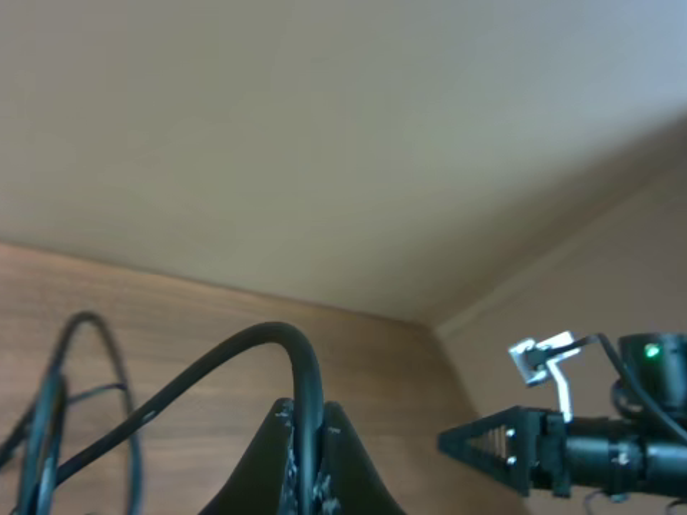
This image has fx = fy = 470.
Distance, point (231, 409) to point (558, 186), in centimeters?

Around 64.3 centimeters

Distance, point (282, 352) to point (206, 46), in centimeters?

Around 45.0 centimeters

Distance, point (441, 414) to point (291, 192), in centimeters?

Around 56.6 centimeters

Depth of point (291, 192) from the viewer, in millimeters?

Around 595 millimeters

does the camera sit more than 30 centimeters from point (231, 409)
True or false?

True

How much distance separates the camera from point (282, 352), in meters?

Around 0.707 meters

